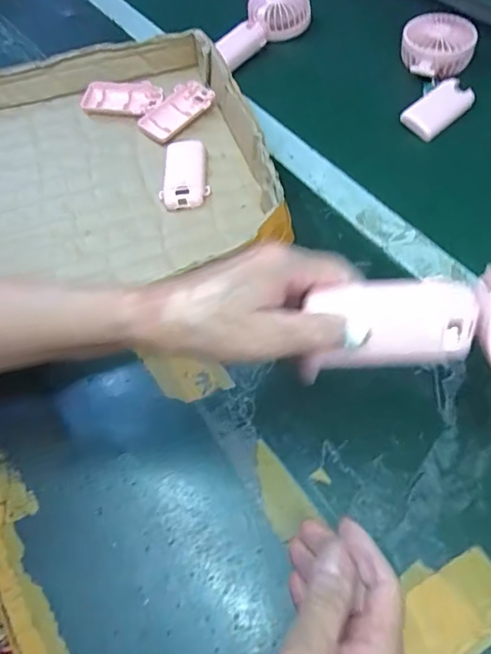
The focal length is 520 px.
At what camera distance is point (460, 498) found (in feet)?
1.24

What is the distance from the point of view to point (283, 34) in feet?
2.27

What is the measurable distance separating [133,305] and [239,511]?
17.9 cm

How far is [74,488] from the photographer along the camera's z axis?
404mm

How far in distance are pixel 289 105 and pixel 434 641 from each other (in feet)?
1.93

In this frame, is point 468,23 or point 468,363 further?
point 468,23

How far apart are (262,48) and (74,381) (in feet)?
1.74

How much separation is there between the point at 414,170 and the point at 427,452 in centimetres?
40.3

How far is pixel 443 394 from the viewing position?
1.355 ft

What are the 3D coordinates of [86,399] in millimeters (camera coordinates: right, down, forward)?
(-129, 53, 440)

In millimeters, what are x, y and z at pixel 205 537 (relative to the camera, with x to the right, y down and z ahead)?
(-26, 138, 378)

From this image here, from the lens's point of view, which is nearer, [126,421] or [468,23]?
[126,421]

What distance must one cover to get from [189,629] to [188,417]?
0.447ft

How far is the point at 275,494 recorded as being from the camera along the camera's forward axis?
1.272 feet

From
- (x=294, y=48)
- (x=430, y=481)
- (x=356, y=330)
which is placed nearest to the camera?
(x=356, y=330)

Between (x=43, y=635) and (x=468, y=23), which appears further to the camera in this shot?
(x=468, y=23)

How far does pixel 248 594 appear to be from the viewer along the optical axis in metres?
0.36

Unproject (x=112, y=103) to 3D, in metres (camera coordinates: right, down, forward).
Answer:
(-0.164, -0.281, 0.611)

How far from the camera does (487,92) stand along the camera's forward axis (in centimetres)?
62.3

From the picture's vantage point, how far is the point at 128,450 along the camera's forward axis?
41.5cm

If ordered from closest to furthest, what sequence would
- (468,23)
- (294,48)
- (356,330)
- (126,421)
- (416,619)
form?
(356,330) → (416,619) → (126,421) → (468,23) → (294,48)

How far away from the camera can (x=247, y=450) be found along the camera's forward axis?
404mm
